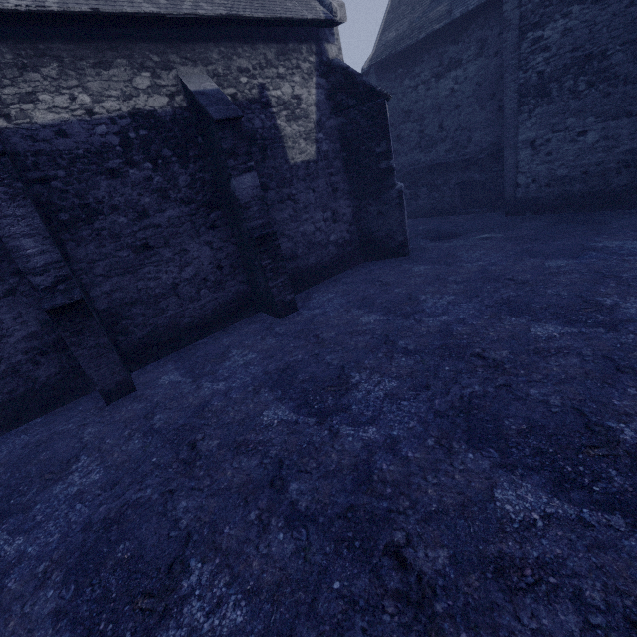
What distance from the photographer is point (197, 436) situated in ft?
16.5

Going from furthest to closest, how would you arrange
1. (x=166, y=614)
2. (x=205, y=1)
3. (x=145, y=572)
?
(x=205, y=1)
(x=145, y=572)
(x=166, y=614)

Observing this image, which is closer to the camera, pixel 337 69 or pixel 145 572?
pixel 145 572

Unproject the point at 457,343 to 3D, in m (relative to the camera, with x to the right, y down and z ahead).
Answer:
(2.44, 0.45, 5.60)

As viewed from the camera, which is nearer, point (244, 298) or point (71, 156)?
point (71, 156)

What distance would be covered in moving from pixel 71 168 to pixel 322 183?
637cm

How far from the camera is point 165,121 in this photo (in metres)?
7.23

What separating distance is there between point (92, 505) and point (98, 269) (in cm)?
487

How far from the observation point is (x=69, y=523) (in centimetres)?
411

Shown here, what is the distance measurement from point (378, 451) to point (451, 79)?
48.7ft

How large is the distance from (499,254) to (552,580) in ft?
27.3

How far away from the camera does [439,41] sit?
1241 cm

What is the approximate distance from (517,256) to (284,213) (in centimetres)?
658

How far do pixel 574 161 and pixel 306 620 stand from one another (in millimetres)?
13682

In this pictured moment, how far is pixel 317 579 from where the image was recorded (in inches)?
112

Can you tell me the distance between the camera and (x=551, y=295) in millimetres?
6320

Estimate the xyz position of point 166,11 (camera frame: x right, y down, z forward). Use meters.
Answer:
(-3.08, -6.23, 6.46)

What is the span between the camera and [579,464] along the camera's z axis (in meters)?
3.21

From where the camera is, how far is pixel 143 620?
9.49 feet

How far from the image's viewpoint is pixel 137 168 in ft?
23.3

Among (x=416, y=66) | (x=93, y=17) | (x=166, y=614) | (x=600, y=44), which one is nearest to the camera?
(x=166, y=614)

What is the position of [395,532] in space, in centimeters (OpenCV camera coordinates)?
(74, 205, 304)

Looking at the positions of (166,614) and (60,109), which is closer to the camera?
(166,614)
